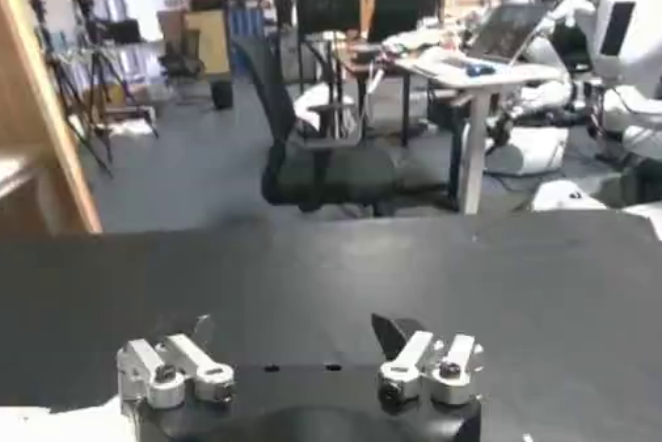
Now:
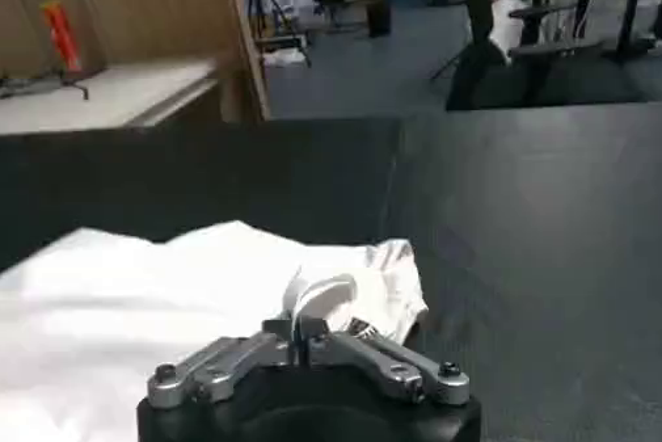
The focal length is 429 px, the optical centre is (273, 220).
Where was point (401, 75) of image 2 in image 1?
[241, 147]
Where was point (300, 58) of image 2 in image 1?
[148, 129]
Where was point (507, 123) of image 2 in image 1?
[230, 241]
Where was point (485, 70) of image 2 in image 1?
[286, 157]
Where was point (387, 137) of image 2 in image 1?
[139, 254]
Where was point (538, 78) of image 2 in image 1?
[324, 165]
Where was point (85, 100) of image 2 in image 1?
out of view
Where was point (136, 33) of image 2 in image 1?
out of view
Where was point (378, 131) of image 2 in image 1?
[134, 248]
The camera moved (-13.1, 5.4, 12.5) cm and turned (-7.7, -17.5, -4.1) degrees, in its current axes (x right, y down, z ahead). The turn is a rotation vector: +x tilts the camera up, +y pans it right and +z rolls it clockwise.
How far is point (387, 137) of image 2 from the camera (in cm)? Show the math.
Same point in image 1: (139, 254)
Lens distortion: small
With the camera's turn undone = (139, 254) rotated by (7.7, 17.5, 4.1) degrees = (274, 191)
Disparity in x = 274 - 387 = -113 px
Pixels from centre = 274 - 273 = 1 px
Depth = (focal length * move right - pixels from centre * move ahead) / disparity = (429 * (-13.1) - 1 * 12.5) / (-113) = (-5619.9 - 12.5) / (-113) = -5632.4 / (-113) = 49.8 cm
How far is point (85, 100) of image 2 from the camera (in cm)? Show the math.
Same point in image 1: out of view, so can't triangulate
Depth by eye: about 104.4 cm
